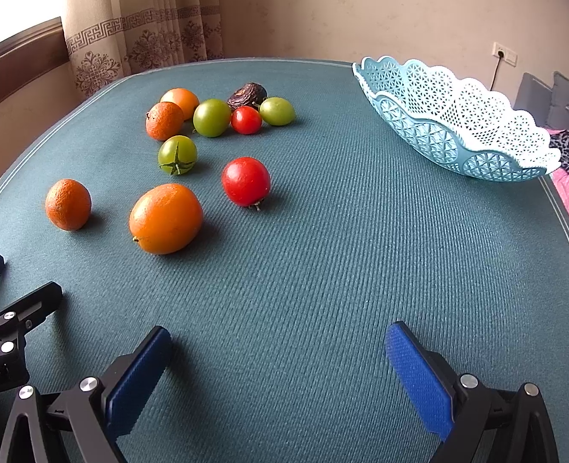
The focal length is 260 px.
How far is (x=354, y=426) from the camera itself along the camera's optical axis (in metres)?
0.081

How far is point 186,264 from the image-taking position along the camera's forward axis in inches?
5.21

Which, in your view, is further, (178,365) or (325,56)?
(325,56)

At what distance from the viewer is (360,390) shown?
91 millimetres

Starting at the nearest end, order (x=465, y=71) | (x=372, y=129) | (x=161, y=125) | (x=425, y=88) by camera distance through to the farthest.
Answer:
(x=161, y=125) < (x=372, y=129) < (x=425, y=88) < (x=465, y=71)

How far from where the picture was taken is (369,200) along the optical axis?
0.532ft

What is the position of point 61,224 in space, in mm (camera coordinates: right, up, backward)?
(-155, 9, -133)

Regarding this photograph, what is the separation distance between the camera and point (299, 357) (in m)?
0.102

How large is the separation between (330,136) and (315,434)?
21.3 cm

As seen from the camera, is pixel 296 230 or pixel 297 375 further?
pixel 296 230

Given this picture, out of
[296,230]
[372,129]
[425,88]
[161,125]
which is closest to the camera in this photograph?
[296,230]

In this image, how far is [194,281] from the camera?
0.412ft

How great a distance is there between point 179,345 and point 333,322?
72mm

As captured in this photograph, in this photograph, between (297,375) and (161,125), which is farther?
(161,125)

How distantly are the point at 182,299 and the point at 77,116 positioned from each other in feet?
1.387

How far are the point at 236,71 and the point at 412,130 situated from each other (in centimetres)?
33.4

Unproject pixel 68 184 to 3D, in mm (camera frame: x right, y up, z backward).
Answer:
(-149, 36, -133)

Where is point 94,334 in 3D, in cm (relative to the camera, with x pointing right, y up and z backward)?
(-10.1, -5.3, -10.4)

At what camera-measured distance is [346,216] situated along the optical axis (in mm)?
153

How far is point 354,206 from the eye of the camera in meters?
0.159

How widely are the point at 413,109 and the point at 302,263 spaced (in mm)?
242

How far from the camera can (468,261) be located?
0.128m

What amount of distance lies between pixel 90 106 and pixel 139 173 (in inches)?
12.56
